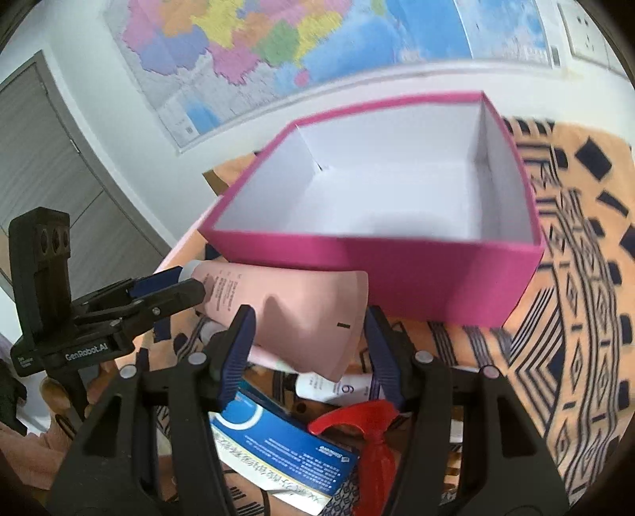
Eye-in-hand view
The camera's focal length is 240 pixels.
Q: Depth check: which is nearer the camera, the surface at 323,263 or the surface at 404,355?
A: the surface at 404,355
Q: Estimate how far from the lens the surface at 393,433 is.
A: roughly 131 millimeters
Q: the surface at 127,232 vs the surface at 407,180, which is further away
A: the surface at 127,232
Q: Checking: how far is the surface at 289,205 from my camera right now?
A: roughly 359 millimeters
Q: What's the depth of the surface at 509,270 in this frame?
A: roughly 97 millimeters
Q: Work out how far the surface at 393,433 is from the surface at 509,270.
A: roughly 132 millimeters
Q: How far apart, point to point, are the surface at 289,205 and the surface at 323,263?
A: roughly 203 millimeters
